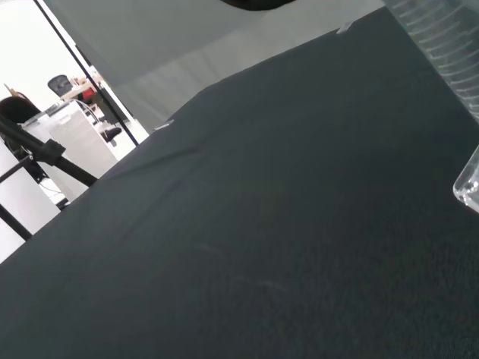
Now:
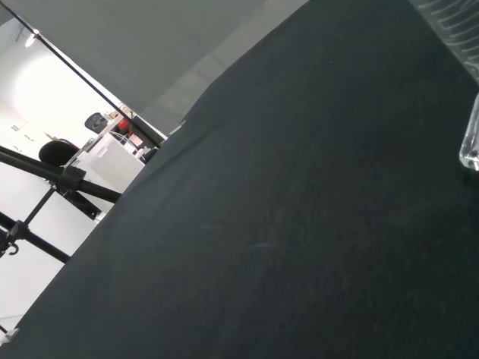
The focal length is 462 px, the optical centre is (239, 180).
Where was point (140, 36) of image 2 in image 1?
[133, 16]
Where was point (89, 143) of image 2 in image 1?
[54, 107]
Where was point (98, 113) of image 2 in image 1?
[64, 75]
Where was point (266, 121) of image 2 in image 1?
[271, 154]
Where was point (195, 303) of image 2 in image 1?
[197, 323]
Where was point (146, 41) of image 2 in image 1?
[137, 22]
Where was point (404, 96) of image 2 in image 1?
[414, 180]
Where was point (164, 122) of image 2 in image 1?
[136, 105]
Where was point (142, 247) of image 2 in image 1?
[129, 247]
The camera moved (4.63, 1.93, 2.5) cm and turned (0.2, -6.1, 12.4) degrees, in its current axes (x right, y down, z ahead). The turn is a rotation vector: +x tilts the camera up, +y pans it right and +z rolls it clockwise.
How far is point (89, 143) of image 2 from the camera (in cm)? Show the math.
In image 1: (54, 107)
Lens distortion: small
Without the rotation = (54, 107) rotated by (-0.2, 6.1, -12.4) degrees = (98, 146)
Parallax in x = 98 − 89 = 9 px, too small to triangulate
Estimated depth ≈ 280.2 cm
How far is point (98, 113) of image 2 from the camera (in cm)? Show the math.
In image 1: (64, 75)
Lens distortion: small
Without the rotation = (64, 75) rotated by (-0.2, 6.1, -12.4) degrees = (101, 114)
Parallax in x = 101 − 98 = 3 px, too small to triangulate
Estimated depth ≈ 689.5 cm
